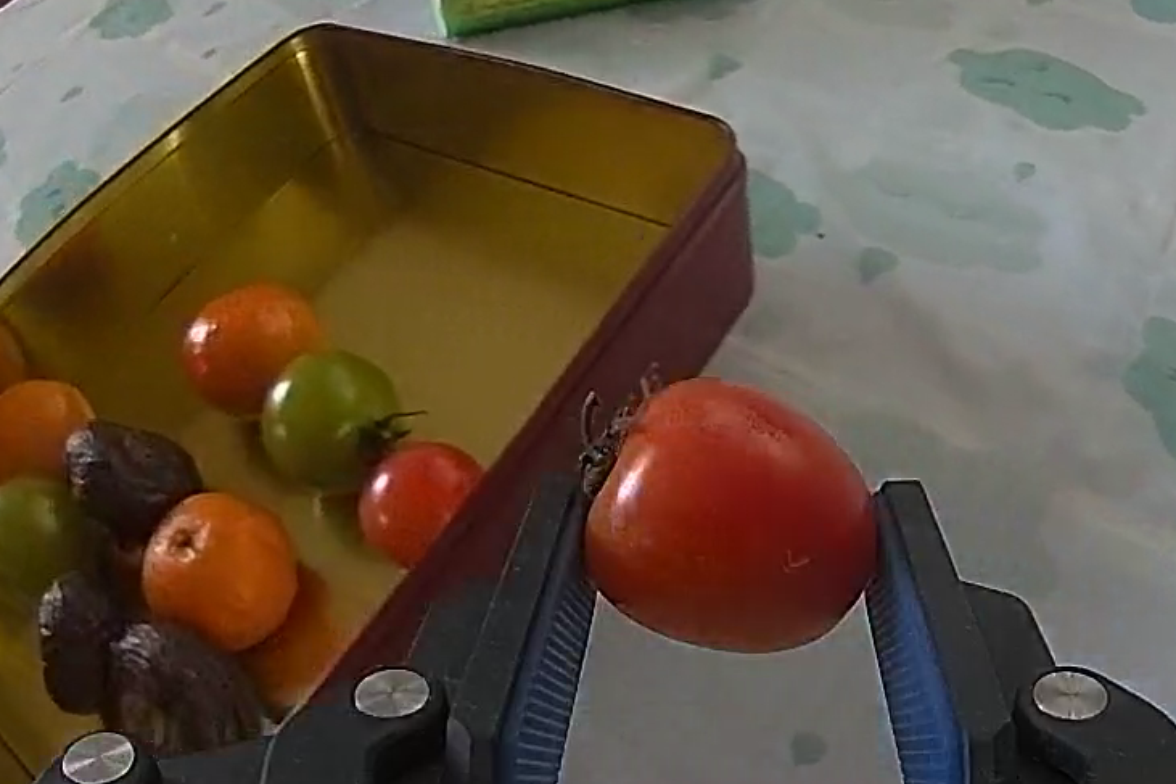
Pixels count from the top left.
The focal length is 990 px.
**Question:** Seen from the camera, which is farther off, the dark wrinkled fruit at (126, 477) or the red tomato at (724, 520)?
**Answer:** dark wrinkled fruit

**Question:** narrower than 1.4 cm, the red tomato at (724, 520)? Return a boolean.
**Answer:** False

